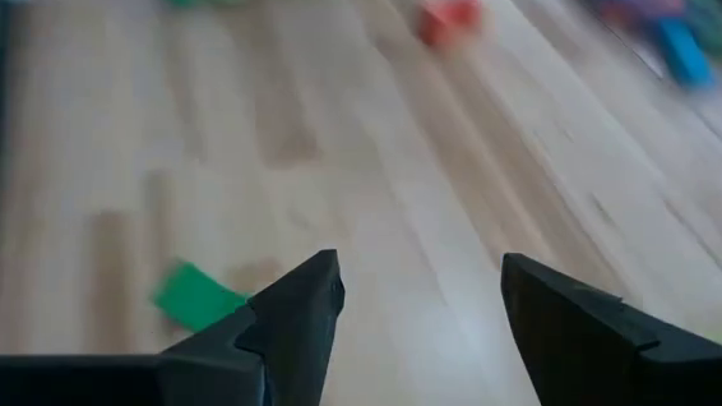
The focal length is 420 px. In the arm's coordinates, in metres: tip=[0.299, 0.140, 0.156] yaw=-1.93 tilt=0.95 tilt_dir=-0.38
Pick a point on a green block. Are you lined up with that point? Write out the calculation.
Green block: at (191, 298)
Where the gripper would land if it went straight down: (398, 381)
Gap right in the picture: about -0.131 m
Gap up in the picture: about 0.047 m
Picture right, in the arm's axes = (cos(yaw), sin(yaw)) = (cos(-1.93), sin(-1.93)) = (-0.352, -0.936)
Picture up, in the arm's axes = (-sin(yaw), cos(yaw)) = (0.936, -0.352)
Move = gap right * picture right + gap up * picture up = -0.131 * (-0.352, -0.936) + 0.047 * (0.936, -0.352) = (0.090, 0.106) m
New position = tip + move = (0.299, 0.140) + (0.090, 0.106) = (0.389, 0.246) m
Length of the move = sqrt(0.090^2 + 0.106^2) = 0.139 m
Lined up (within 0.02 m)? 0.139 >= 0.02, so no
